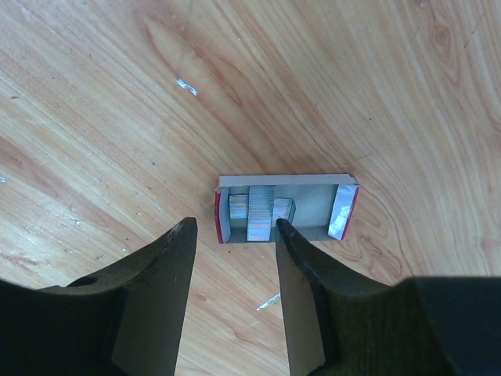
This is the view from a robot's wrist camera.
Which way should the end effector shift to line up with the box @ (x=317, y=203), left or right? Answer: Right
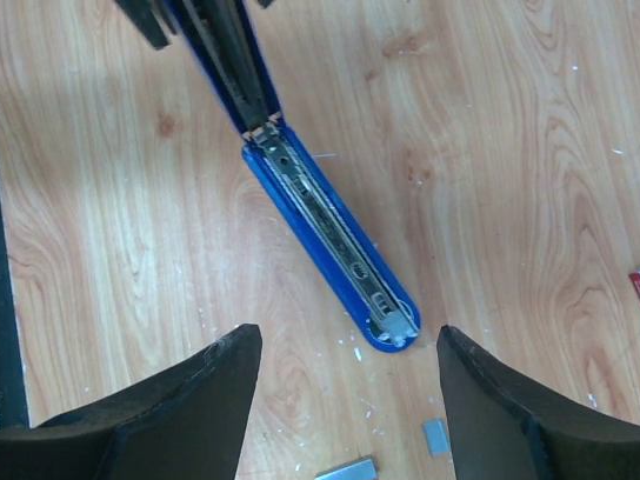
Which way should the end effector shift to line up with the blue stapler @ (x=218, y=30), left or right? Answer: Left
